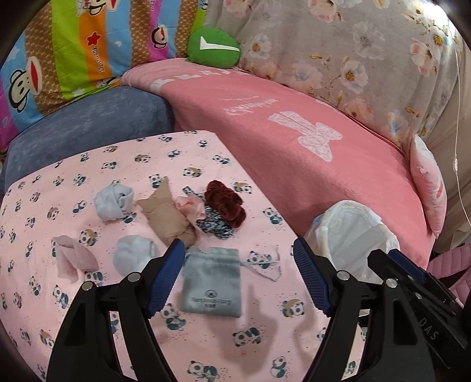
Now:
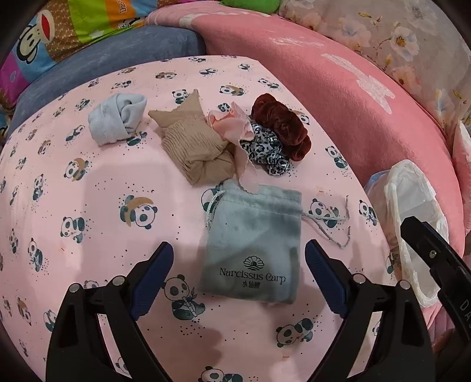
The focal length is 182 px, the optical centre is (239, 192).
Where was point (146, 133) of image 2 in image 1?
[135, 213]
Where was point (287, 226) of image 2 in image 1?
[230, 271]
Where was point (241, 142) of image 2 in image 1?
[198, 221]
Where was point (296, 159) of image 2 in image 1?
[236, 227]
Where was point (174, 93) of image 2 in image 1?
[150, 177]
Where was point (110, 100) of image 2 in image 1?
[108, 190]
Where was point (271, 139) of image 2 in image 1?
[216, 217]
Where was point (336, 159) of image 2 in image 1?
[271, 217]
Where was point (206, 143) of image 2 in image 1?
[175, 224]
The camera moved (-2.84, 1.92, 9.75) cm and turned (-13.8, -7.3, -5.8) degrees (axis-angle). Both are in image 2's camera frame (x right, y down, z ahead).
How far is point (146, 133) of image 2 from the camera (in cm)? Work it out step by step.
Same point in image 1: (135, 213)
Lens distortion: too large to triangulate
Depth ≈ 16.9 cm
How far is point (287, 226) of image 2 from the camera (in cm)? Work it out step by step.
Same point in image 1: (230, 271)
Lens distortion: too large to triangulate
Depth ≈ 14.1 cm
